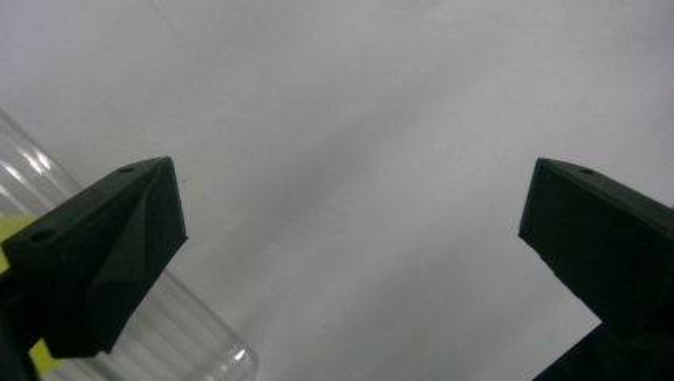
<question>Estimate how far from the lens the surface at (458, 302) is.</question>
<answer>200 millimetres</answer>
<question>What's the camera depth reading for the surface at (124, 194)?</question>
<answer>67 millimetres</answer>
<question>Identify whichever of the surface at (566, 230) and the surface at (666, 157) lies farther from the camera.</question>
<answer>the surface at (666, 157)</answer>
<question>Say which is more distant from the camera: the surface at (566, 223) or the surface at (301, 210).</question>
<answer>the surface at (301, 210)</answer>
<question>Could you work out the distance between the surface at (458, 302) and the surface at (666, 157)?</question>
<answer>149 millimetres</answer>
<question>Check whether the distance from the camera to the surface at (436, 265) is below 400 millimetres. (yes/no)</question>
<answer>yes</answer>
